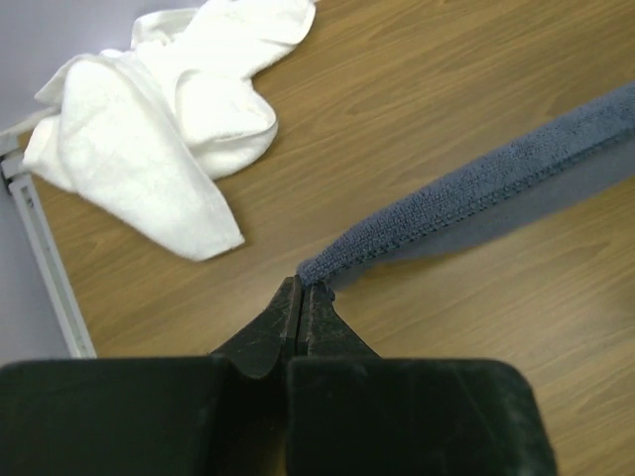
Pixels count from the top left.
**Of the two, the point at (85, 56) and the point at (108, 423), which one is farther back?
[A] the point at (85, 56)
[B] the point at (108, 423)**
A

**How far is the point at (561, 333) from me, looking through this camera?
[A] 11.3 cm
[B] 21.1 cm
[C] 39.1 cm**
C

**The point at (257, 25) is how far from the camera?
[A] 66.9 cm
[B] 108.0 cm
[C] 41.4 cm
[D] 174.4 cm**
C

